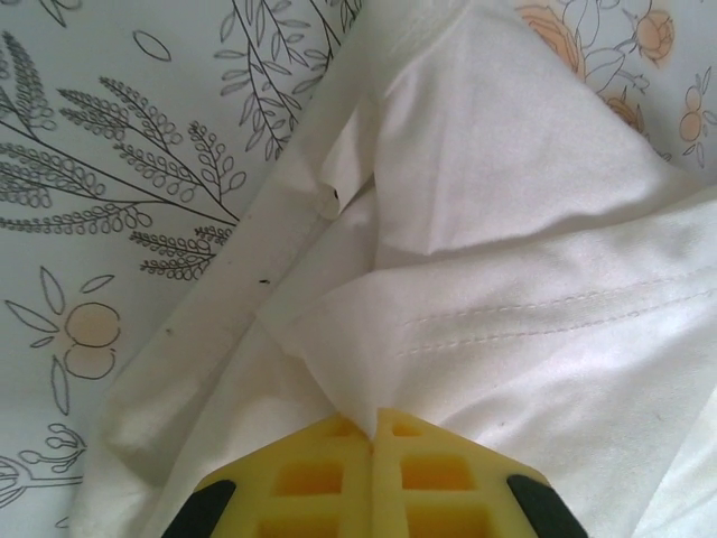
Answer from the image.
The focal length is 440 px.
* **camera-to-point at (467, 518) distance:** 5.9 cm
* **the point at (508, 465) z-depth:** 6.7 cm
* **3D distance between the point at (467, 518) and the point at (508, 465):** 1.2 cm
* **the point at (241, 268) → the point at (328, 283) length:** 2.2 cm
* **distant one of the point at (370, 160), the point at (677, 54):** The point at (677, 54)
